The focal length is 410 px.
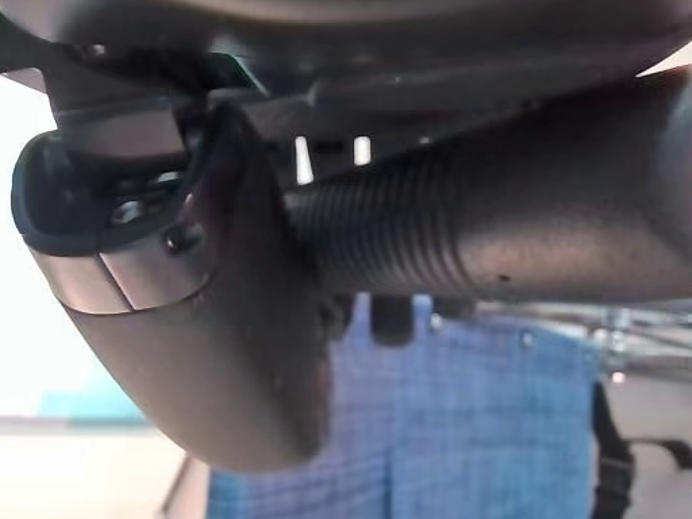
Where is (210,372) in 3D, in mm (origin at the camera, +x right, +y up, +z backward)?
(-21, -17, -61)

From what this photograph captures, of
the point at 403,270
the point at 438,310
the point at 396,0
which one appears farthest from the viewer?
the point at 438,310

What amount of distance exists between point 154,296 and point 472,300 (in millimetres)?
47

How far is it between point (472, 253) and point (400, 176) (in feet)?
0.05

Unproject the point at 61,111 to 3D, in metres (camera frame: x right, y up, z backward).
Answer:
(-0.036, 0.019, -0.052)

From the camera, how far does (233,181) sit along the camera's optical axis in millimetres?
56

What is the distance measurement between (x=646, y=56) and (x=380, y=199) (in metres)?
0.04

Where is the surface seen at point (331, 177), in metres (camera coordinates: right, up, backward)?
(-0.003, 0.015, -0.073)

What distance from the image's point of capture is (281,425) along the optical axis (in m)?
0.07

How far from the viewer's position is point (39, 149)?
0.06m

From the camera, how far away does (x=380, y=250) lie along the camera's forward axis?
0.06 metres

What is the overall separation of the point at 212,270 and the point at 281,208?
0.059 ft

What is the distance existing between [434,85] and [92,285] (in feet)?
0.16

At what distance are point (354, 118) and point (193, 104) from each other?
1.04 inches

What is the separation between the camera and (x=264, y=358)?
6.3cm

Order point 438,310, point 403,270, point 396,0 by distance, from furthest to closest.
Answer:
point 438,310, point 403,270, point 396,0

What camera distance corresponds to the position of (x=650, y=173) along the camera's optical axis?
0.05 metres

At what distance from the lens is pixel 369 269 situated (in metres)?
0.07

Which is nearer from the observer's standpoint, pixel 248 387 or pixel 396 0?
pixel 396 0

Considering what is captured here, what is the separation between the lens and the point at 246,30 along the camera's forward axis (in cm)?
4.4

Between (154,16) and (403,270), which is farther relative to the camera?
(403,270)

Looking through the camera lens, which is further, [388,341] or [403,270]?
[388,341]

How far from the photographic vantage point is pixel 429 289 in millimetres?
65
